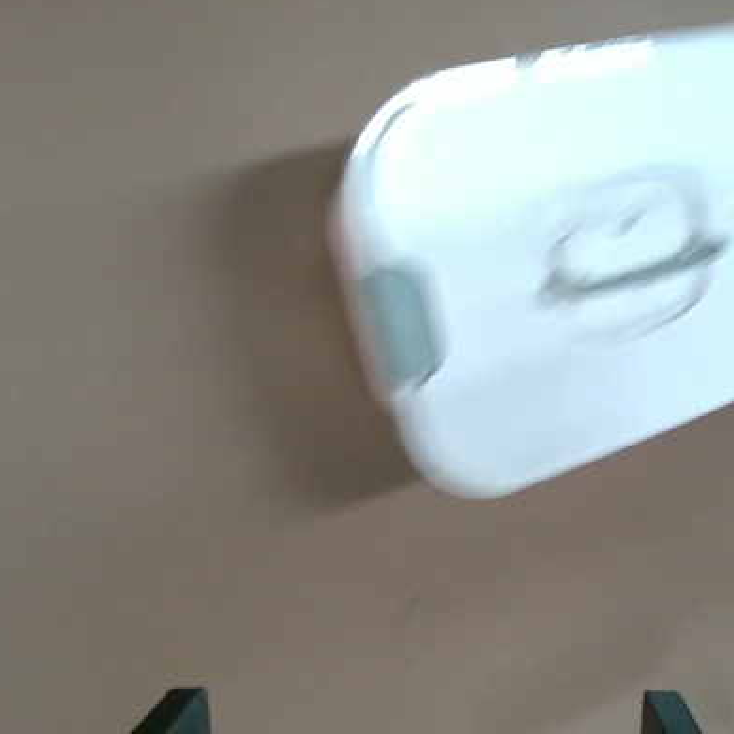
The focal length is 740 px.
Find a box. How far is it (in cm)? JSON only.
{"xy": [591, 248], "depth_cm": 44.6}
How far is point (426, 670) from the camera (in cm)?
64.1
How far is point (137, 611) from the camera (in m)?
0.53
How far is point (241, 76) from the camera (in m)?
0.48
